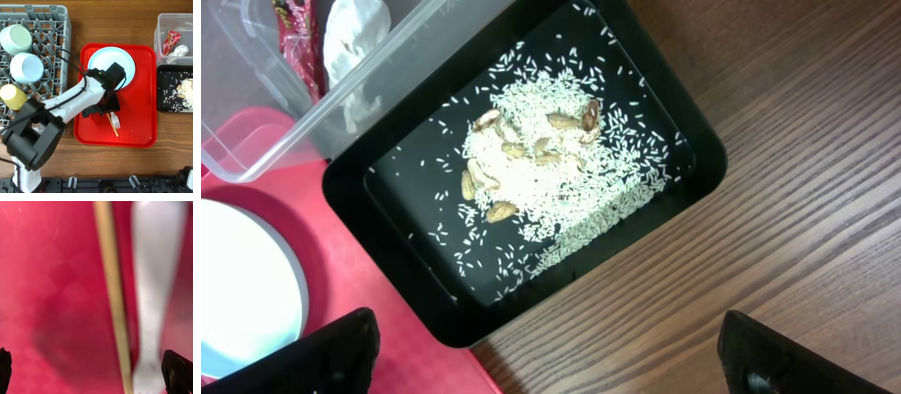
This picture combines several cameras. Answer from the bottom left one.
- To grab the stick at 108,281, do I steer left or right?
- Right, that's it.
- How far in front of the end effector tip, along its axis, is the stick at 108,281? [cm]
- About 1.7cm, forward only.
